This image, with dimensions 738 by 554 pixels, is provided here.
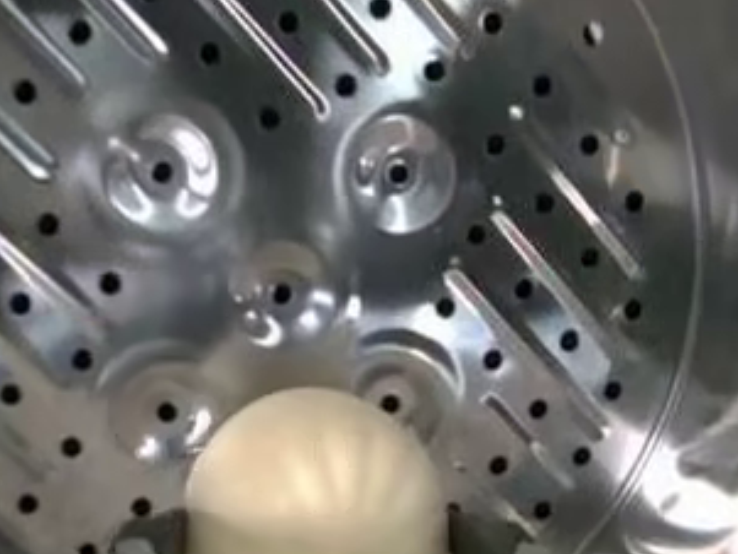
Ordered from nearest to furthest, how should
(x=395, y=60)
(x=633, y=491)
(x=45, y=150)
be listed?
(x=45, y=150)
(x=395, y=60)
(x=633, y=491)

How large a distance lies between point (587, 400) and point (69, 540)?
0.567 ft

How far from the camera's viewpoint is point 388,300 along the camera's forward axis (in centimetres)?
25.0

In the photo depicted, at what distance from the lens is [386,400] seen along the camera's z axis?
25.5 centimetres

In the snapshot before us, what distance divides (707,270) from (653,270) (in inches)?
0.63

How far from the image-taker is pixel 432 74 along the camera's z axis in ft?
0.812

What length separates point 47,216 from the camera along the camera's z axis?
227 mm

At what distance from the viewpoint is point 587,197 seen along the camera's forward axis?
26.3 centimetres

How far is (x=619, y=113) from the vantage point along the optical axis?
0.264 metres

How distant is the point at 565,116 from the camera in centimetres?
25.9

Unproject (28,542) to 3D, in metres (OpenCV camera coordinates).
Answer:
(-0.106, 0.082, 0.233)

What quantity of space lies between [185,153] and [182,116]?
0.010 m

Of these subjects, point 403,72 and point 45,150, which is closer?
point 45,150

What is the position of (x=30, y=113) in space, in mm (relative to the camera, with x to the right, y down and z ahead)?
(-95, -46, 220)

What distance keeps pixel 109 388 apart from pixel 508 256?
13.0cm

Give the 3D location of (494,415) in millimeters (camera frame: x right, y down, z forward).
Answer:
(40, 45, 262)

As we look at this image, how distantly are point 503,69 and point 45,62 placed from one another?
0.134 metres

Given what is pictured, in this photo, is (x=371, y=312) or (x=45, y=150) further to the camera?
(x=371, y=312)

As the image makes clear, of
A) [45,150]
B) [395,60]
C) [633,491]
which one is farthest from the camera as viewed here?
[633,491]

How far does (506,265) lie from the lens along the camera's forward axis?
0.258m

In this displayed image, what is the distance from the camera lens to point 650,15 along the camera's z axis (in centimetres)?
25.4

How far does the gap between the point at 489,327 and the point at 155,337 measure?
10.4 centimetres

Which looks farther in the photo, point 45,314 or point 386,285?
point 386,285
